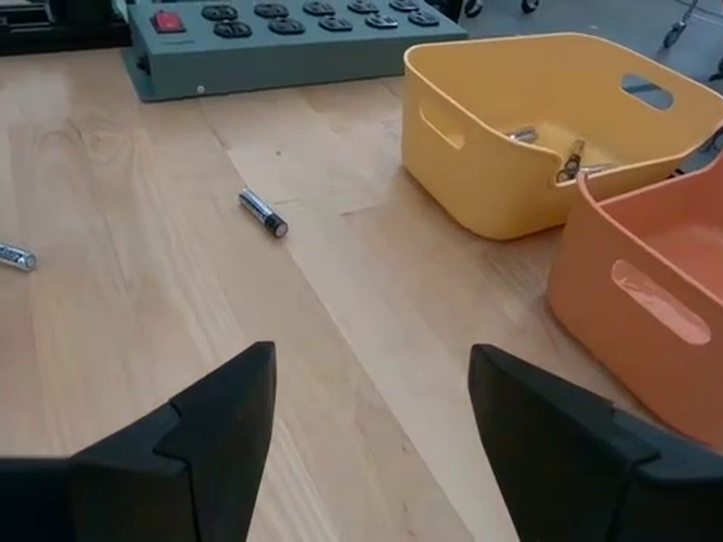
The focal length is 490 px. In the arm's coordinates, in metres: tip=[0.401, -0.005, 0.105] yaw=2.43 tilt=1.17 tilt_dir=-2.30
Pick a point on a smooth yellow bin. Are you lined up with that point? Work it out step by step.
Smooth yellow bin: at (552, 128)
Going straight down, the gripper lands at: (345, 530)
Offset right in the image: about 0.187 m
Offset up in the image: about 0.329 m
Image right, in the arm's axes = (cos(yaw), sin(yaw)) = (cos(2.43), sin(2.43)) = (-0.757, 0.653)
Image up, in the arm's axes = (-sin(yaw), cos(yaw)) = (-0.653, -0.757)
Move = offset right * image right + offset up * image up = 0.187 * (-0.757, 0.653) + 0.329 * (-0.653, -0.757) = (-0.356, -0.127) m
New position = tip + move = (0.401, -0.005) + (-0.356, -0.127) = (0.045, -0.132) m
Distance to move = sqrt((-0.356)^2 + (-0.127)^2) = 0.378 m
Lined up (within 0.02 m)? 0.378 >= 0.02, so no
